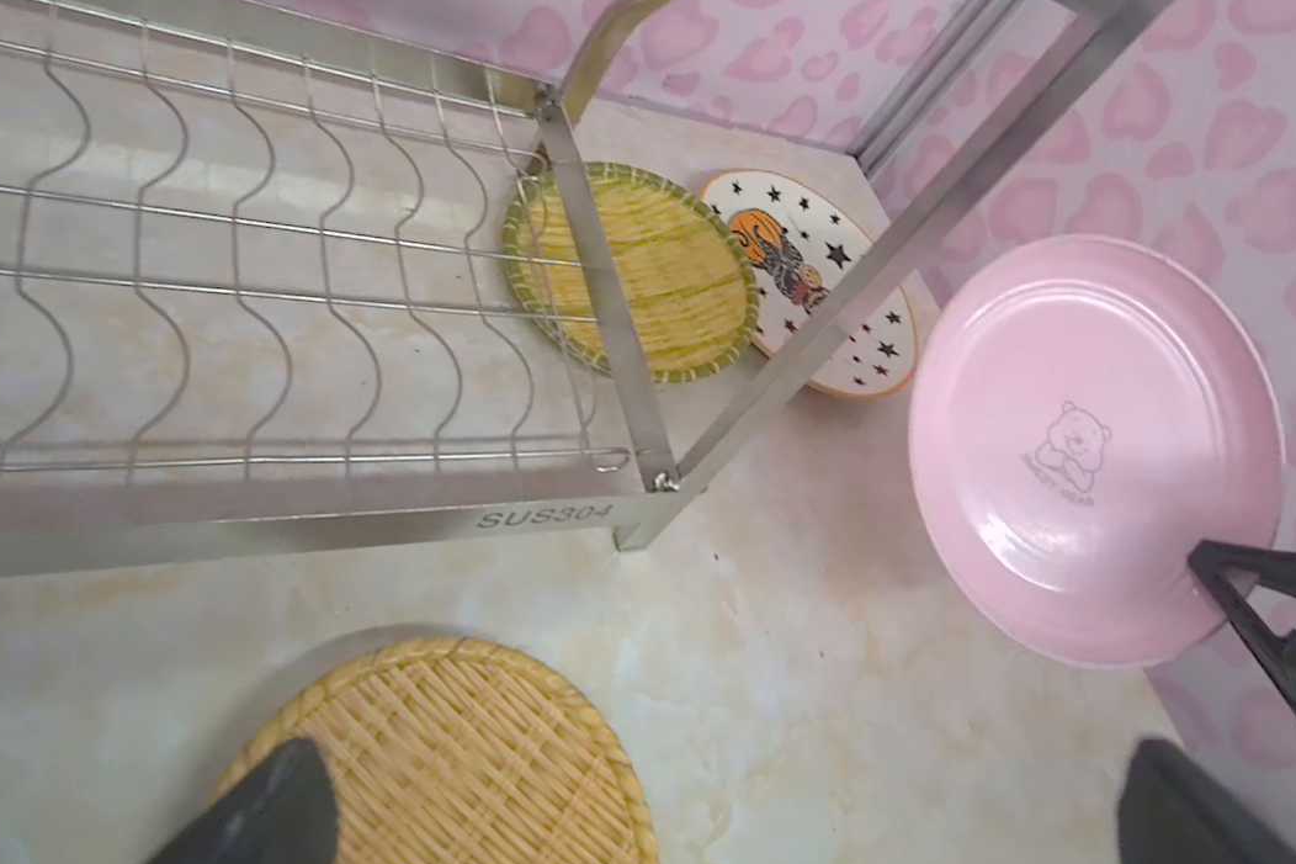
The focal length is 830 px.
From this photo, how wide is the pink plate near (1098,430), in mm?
It measures about 192 mm.
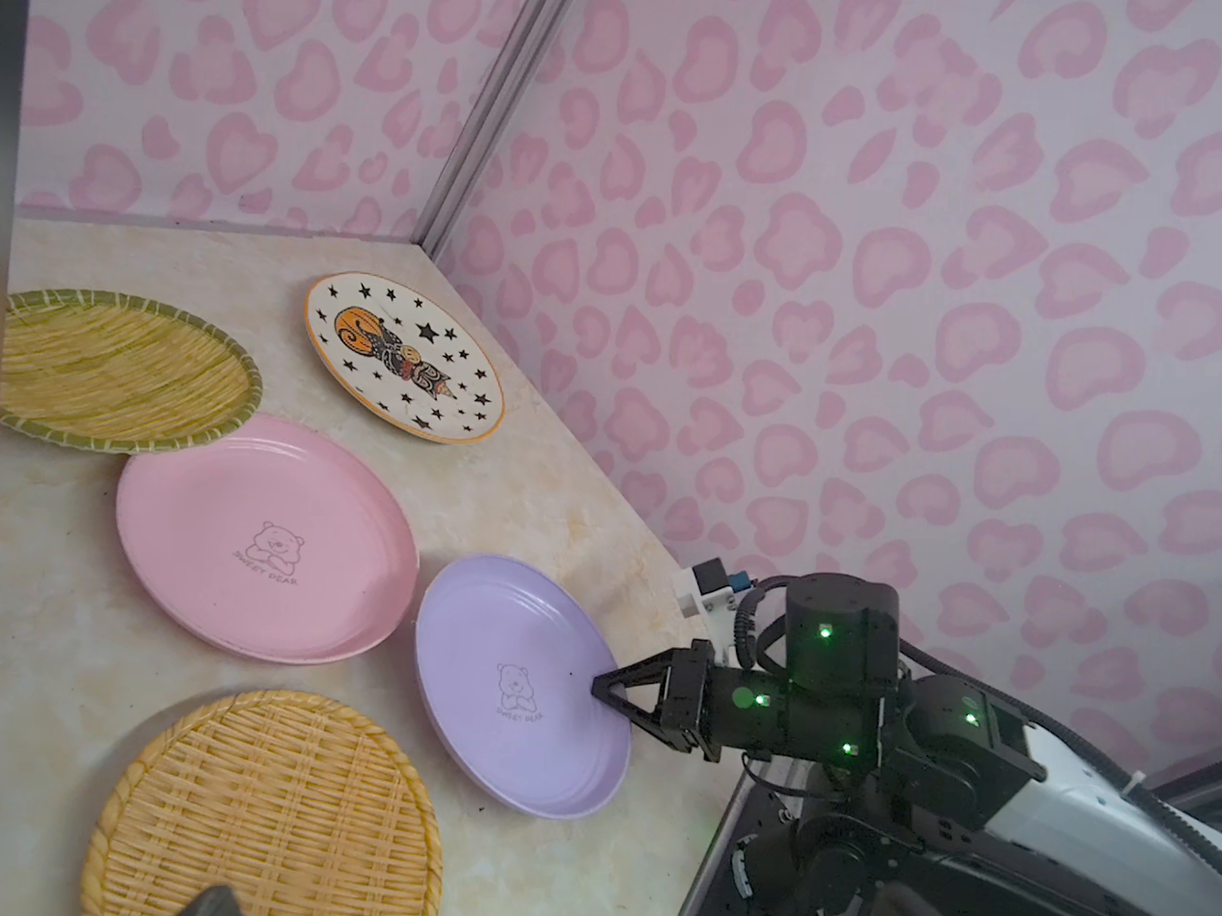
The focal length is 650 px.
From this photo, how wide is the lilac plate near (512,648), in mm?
It measures about 206 mm.
